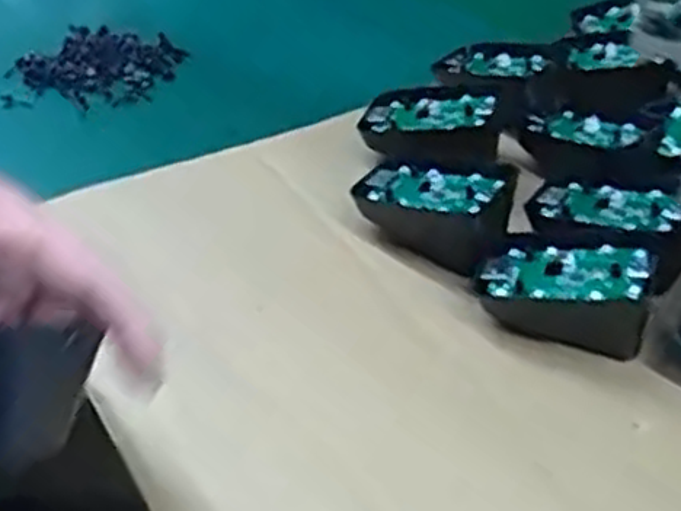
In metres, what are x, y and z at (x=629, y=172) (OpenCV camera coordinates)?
(0.129, -0.037, 0.429)

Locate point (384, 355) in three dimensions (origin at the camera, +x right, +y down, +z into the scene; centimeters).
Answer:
(1.8, 3.9, 39.1)

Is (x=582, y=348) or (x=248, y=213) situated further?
(x=248, y=213)

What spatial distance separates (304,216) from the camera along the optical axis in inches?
17.85

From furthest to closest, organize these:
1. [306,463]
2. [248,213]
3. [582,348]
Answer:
[248,213], [582,348], [306,463]

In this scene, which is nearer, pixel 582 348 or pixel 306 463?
pixel 306 463

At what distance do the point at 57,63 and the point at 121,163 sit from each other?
0.103 meters

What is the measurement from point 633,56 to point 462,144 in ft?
0.425

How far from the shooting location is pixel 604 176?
434 millimetres

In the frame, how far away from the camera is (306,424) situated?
0.366 metres

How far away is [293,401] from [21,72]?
29.3 cm

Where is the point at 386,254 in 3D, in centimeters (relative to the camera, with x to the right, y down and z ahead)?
(2.1, -0.1, 43.6)

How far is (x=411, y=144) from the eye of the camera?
1.512ft

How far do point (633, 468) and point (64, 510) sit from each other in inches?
14.15

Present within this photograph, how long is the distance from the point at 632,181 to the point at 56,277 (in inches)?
9.94

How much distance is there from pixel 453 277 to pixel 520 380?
59 millimetres

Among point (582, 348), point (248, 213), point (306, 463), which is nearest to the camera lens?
point (306, 463)

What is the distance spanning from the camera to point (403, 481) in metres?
0.349

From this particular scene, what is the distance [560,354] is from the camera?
15.41 inches

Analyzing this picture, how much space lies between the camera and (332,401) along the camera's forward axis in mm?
375

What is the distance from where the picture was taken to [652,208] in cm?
41.3

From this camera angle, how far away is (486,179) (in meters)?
0.422
